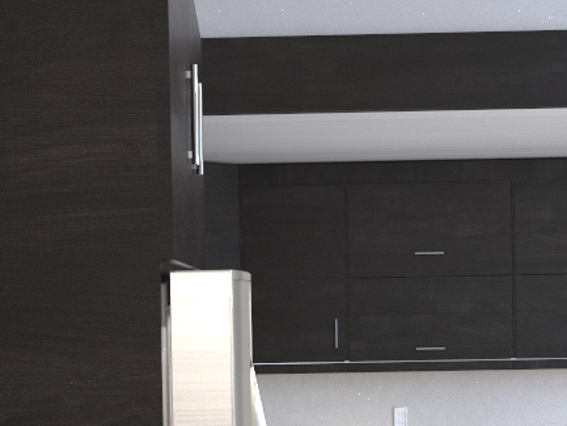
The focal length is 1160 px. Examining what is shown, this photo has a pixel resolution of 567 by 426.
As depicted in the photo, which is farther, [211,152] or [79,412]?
[211,152]

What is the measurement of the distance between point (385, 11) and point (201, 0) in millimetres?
480

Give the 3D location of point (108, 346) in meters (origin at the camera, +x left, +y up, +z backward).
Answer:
(0.17, -0.13, -1.11)

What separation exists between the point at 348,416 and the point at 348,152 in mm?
1310

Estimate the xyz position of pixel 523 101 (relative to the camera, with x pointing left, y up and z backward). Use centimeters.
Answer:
(-61, 28, -306)

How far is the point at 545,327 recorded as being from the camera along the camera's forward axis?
5.05m

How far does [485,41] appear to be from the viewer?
3.07 m

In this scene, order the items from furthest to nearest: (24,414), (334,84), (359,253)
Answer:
(359,253)
(334,84)
(24,414)

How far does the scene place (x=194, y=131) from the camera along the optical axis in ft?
4.80

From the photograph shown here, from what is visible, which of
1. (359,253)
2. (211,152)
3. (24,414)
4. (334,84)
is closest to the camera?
(24,414)

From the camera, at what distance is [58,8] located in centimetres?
113

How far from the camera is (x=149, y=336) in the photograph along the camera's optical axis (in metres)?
1.11

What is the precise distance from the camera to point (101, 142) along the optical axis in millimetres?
1121

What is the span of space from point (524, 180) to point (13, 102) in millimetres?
4178

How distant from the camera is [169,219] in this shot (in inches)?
44.0

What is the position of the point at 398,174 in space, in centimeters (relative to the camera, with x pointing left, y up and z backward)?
(-49, 16, -508)

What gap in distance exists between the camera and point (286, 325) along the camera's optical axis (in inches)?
198

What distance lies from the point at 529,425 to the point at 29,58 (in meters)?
4.59

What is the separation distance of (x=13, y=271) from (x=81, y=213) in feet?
0.29

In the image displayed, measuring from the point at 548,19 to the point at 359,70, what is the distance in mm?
508

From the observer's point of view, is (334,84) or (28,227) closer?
(28,227)

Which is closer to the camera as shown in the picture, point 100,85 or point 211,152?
point 100,85

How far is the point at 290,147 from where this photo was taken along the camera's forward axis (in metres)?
4.53
